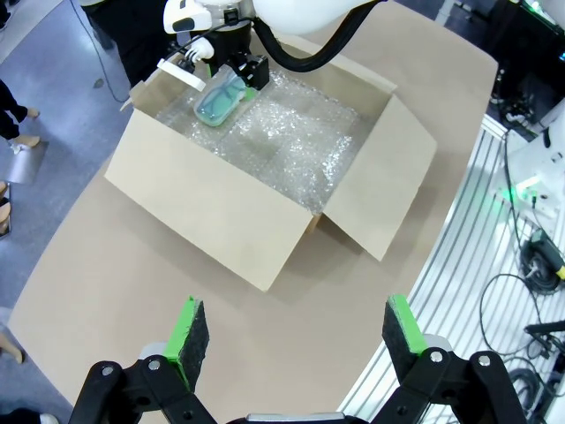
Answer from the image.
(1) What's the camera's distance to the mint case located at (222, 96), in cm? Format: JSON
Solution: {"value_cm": 55.8}
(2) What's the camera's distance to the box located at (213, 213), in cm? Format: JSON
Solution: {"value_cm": 44.9}
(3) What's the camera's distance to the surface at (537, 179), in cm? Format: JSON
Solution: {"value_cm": 61.2}
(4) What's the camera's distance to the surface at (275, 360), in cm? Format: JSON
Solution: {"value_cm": 46.0}
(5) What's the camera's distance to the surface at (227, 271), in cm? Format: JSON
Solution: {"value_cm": 50.0}
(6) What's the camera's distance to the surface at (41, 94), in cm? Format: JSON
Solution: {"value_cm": 168.1}
